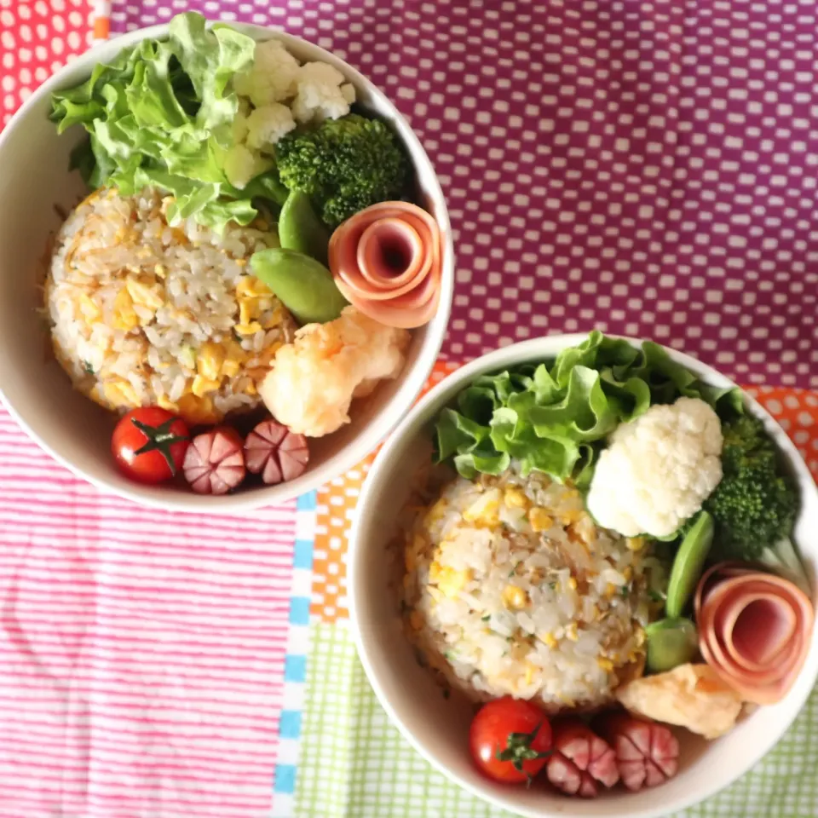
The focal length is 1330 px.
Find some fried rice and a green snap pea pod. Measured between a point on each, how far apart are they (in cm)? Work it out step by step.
Fried rice: pixel (524, 594), depth ≈ 41.9 cm
Green snap pea pod: pixel (688, 564), depth ≈ 41.7 cm
Offset across the image ≈ 5.2 cm
Depth offset = 41.9 − 41.7 = 0.2 cm
Distance = √(offset across the image² + depth offset²) = √(5.2² + 0.2²) = 5.2 cm
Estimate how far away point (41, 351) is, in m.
0.45
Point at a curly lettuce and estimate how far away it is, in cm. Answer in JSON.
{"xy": [563, 407], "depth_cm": 40.7}
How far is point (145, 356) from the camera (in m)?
0.43
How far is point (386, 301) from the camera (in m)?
0.42
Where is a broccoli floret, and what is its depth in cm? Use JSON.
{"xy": [755, 503], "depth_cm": 40.2}
